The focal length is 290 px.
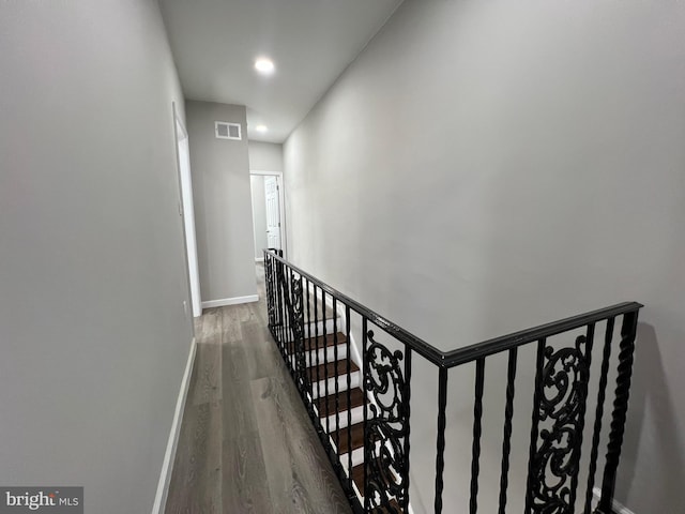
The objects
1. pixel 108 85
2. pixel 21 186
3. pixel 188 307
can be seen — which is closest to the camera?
pixel 21 186

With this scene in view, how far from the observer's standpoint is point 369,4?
2.10 meters

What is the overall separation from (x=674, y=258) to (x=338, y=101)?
303 cm

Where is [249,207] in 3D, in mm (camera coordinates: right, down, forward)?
(-1342, -721, 4180)

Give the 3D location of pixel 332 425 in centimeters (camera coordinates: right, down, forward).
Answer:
(-8, 141, 241)

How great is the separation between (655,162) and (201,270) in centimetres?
433

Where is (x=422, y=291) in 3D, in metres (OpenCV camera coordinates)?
(0.59, 0.26, 2.12)

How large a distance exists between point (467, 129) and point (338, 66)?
191 centimetres

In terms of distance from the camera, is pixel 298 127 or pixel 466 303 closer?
pixel 466 303

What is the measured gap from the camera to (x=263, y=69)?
9.66ft

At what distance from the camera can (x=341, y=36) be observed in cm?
246

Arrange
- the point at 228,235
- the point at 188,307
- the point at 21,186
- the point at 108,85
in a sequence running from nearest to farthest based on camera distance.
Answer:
the point at 21,186, the point at 108,85, the point at 188,307, the point at 228,235

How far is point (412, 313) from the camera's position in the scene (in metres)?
2.24

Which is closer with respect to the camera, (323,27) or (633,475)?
(633,475)

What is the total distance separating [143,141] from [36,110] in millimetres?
987

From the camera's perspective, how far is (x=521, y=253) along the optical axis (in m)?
1.43

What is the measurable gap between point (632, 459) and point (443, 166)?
5.28 feet

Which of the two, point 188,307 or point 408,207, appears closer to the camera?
point 408,207

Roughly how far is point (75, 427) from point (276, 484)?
43.7 inches

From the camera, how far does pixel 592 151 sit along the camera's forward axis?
114 centimetres

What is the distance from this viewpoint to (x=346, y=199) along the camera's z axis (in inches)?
124

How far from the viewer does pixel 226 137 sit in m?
3.94

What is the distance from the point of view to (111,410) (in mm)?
881
